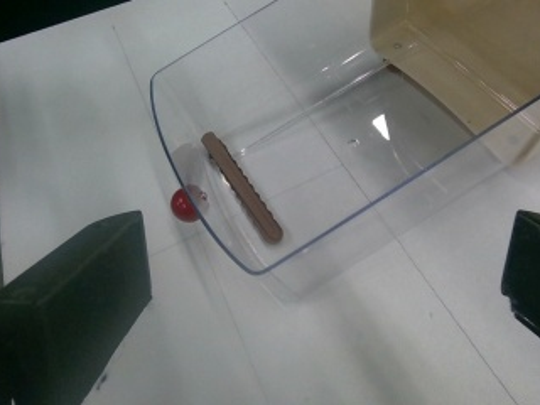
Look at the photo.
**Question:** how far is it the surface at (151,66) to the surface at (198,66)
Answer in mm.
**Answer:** 100 millimetres

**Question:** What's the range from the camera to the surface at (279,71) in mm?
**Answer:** 261 millimetres

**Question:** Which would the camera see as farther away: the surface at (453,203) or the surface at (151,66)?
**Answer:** The surface at (151,66)

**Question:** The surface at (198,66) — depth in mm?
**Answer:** 202 millimetres

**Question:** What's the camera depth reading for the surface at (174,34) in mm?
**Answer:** 300 millimetres

